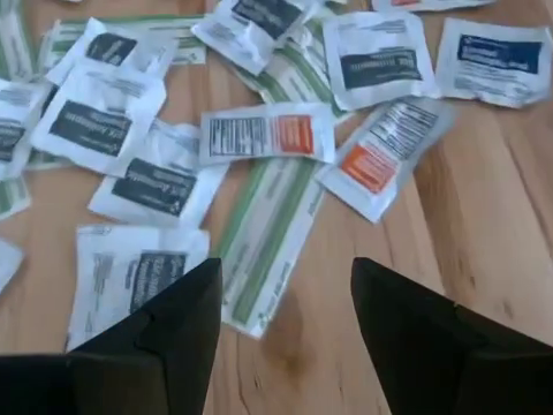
what is distance of the green strip located at (274,238) to the camera
Measure in m. Answer in JSON.

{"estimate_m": 0.157}

Depth of the spot at (510,25) from the viewer? Measure in m. Answer in JSON.

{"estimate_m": 0.193}

What's the depth to the spot at (210,176)? Measure in m. Answer in JSON.

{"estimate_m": 0.166}

From the green strip located at (274,238), how far is the spot at (210,176)? Measure in m. Answer in JSON.

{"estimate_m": 0.041}

what is distance of the spot at (275,375) to the camera
Measure in m. Answer in JSON.

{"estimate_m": 0.139}

Is it more than 0.1 meters from the camera to the spot at (9,90)? Answer in JSON.

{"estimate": true}

